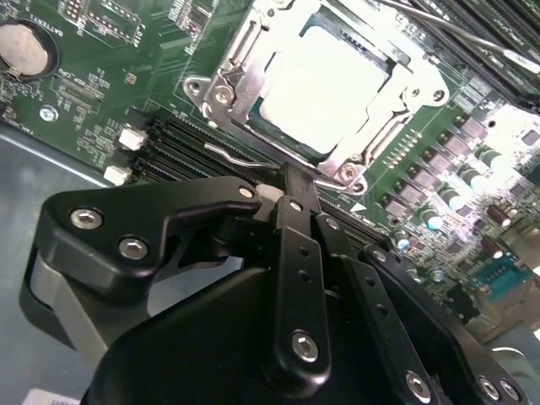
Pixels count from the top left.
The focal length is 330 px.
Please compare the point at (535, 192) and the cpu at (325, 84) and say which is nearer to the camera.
the cpu at (325, 84)

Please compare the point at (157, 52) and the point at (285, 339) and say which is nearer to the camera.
the point at (285, 339)

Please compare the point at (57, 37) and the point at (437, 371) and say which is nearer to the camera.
the point at (437, 371)

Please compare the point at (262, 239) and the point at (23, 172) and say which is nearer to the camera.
the point at (262, 239)

